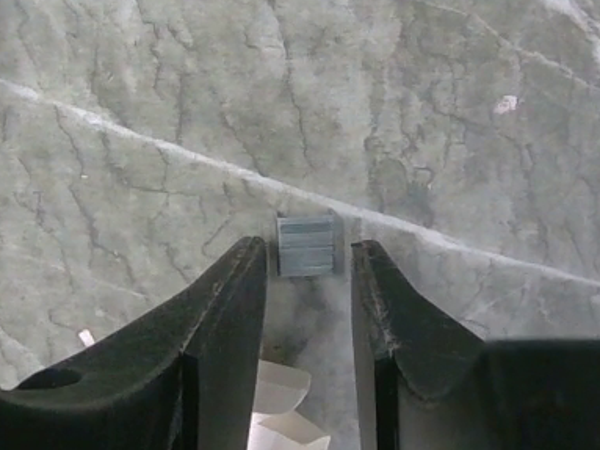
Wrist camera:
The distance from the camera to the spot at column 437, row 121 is 148 millimeters.
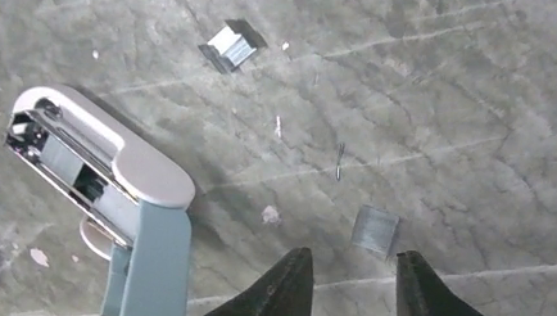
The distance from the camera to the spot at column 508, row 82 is 149 millimeters.
